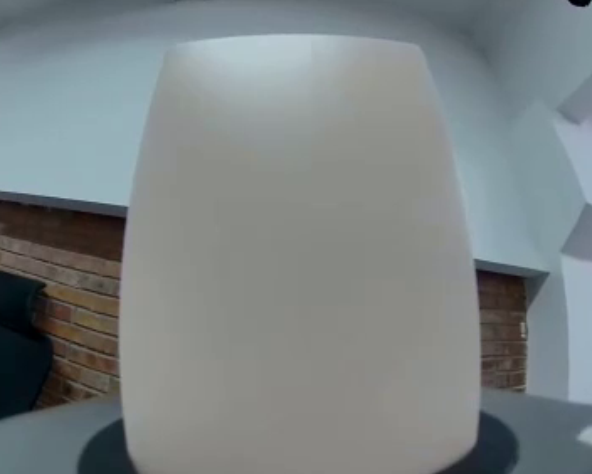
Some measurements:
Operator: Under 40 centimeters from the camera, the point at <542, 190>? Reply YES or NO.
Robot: NO
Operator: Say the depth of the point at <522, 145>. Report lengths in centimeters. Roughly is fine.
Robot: 89 centimeters
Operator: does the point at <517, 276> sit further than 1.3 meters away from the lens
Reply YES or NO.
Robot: NO
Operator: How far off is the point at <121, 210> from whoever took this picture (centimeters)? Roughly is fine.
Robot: 69 centimeters
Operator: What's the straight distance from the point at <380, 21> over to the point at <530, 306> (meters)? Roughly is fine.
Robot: 1.65 meters
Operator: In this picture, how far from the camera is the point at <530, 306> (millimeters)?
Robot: 766 millimeters
